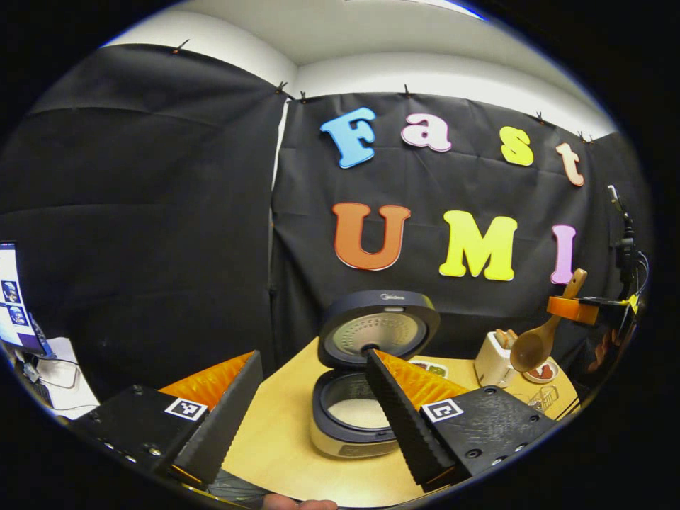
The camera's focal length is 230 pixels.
1. I want the one farther from the camera, point (236, 213) or point (261, 411).
Point (236, 213)
2. how far between point (373, 127) and point (307, 380)
In cm, please.
115.9 centimetres
3. Give the 3D distance separating point (360, 288) and point (328, 104). In cm, please.
103.4 centimetres
4. Estimate the distance that separates point (388, 215) and point (236, 213). In cm, please.
60.4 centimetres
